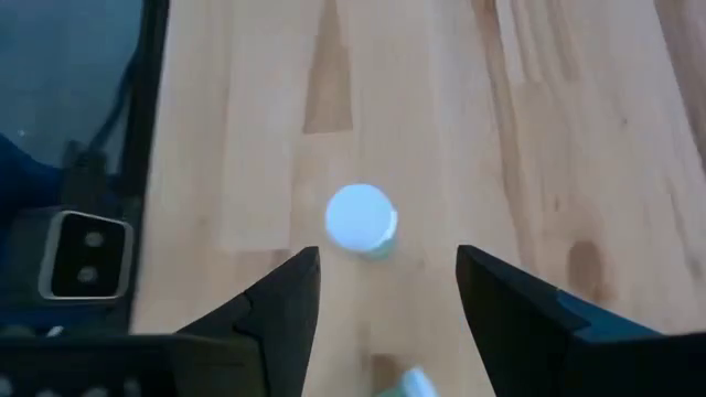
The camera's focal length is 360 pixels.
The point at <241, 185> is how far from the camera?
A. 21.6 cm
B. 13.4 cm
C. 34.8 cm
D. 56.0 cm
A
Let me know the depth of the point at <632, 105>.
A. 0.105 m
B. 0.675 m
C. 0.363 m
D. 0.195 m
D
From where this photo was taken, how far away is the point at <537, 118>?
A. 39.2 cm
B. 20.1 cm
B
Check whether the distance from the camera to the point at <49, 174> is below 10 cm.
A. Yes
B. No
B
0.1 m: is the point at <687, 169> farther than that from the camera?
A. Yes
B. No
A
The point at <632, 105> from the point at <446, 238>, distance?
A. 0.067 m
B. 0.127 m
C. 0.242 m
B
